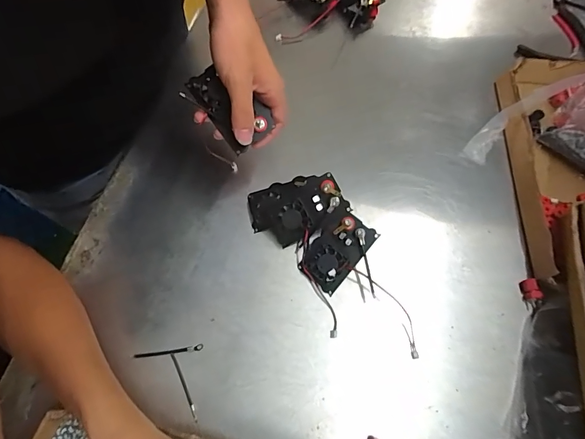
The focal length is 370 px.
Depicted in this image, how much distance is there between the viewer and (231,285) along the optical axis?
434mm

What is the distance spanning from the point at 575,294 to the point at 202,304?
395mm

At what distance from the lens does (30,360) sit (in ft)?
1.138

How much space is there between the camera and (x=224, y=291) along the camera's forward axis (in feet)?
1.412

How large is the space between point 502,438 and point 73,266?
1.639 feet

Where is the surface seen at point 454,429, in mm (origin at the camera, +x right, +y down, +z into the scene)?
(165, 214, 376)

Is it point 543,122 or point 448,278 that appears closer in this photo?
point 448,278

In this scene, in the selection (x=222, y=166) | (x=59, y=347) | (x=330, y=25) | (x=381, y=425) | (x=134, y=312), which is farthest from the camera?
(x=330, y=25)

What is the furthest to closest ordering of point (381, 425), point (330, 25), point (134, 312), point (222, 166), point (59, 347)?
point (330, 25)
point (222, 166)
point (134, 312)
point (381, 425)
point (59, 347)

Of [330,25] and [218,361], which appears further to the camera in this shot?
[330,25]

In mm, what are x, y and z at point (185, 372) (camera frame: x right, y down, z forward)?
(-115, 164, 397)

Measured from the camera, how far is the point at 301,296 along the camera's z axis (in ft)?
1.409

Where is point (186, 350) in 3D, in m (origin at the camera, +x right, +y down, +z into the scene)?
(-0.116, 0.143, 0.405)

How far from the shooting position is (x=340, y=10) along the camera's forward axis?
0.602 meters

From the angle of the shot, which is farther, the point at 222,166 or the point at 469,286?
the point at 222,166

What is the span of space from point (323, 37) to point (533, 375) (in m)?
0.548

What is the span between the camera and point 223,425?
0.377 meters

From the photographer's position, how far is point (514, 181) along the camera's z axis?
1.579 ft

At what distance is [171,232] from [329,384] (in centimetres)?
25.5

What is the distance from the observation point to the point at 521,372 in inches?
15.34

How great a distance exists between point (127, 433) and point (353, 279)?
27.4 centimetres

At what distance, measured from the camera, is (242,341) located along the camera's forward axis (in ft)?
1.348

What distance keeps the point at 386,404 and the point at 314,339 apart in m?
0.099
